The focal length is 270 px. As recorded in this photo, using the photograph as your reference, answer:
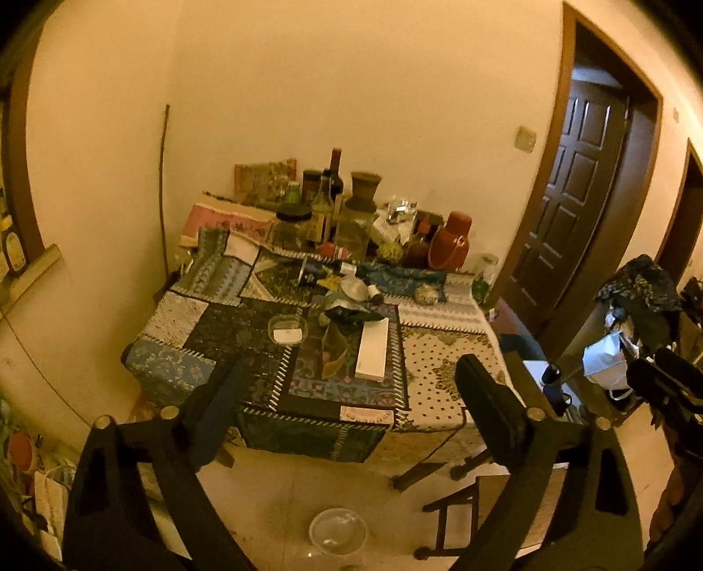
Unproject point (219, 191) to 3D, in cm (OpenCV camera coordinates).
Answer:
(-52.2, -36.6, 93.6)

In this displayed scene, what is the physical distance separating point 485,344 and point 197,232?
74.9 centimetres

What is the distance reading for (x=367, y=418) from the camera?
0.38 m

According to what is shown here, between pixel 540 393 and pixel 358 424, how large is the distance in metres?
0.79

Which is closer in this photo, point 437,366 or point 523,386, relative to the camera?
point 437,366

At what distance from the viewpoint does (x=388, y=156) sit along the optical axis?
858mm

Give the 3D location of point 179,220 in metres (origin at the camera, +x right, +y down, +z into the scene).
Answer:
(-0.760, -0.279, 0.998)

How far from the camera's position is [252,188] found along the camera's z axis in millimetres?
891

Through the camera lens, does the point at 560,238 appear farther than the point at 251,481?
Yes

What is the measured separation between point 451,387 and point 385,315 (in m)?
0.22

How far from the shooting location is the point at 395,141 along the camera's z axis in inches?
32.48

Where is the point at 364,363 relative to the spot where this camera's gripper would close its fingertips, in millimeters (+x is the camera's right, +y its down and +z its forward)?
(23, 103, 324)

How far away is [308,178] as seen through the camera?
793mm

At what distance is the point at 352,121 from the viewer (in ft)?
2.60

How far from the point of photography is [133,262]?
809 millimetres

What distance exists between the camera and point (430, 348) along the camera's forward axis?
52.3 cm

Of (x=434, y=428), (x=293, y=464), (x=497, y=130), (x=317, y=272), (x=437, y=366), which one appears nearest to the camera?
(x=434, y=428)

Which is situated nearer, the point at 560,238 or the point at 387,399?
the point at 387,399

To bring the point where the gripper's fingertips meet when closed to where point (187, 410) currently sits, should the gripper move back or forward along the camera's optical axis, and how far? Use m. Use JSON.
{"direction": "back", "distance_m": 0.060}

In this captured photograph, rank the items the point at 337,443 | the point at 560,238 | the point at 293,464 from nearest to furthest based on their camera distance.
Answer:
the point at 337,443
the point at 293,464
the point at 560,238

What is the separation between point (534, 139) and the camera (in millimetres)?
745

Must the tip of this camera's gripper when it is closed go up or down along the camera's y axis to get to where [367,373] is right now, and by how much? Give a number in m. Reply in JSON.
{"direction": "down", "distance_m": 0.116}

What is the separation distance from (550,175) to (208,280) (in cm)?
123.4

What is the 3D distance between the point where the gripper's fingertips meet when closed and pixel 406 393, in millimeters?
344

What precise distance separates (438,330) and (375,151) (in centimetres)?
63.6

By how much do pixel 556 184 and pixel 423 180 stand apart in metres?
1.34

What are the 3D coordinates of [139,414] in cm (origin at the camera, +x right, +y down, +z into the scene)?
(-87.2, 53.7, 75.2)
